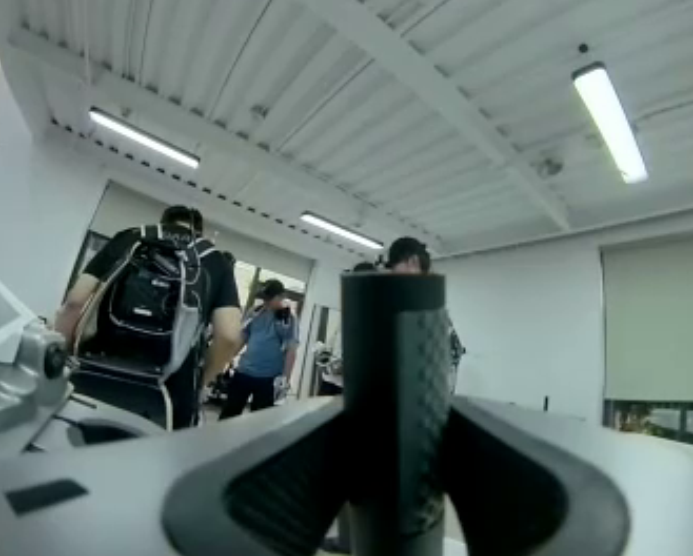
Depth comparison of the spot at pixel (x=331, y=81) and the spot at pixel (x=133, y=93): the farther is the spot at pixel (x=133, y=93).
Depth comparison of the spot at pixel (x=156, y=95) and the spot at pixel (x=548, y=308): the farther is the spot at pixel (x=548, y=308).
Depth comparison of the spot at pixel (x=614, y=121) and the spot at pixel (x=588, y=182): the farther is the spot at pixel (x=588, y=182).
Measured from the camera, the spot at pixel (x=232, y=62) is 2.1 m away.
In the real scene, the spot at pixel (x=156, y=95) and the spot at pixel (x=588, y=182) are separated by 4.2 m, point to point.
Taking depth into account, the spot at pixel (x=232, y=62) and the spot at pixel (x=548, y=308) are 4.0 m apart.
